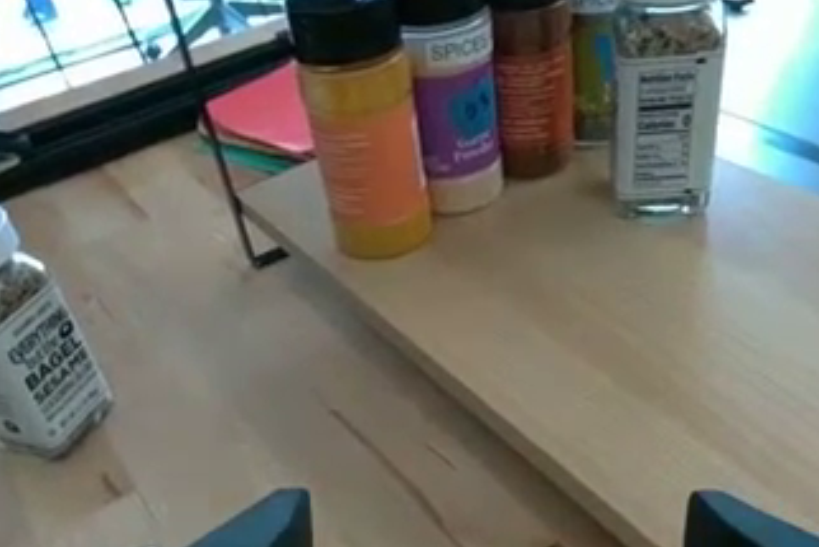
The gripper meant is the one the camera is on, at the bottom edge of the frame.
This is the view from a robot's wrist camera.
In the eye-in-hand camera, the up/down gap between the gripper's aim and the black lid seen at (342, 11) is 7.8 cm up.
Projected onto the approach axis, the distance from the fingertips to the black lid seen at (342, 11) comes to 24.1 cm.
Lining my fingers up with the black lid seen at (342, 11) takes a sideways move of 4.3 cm left.
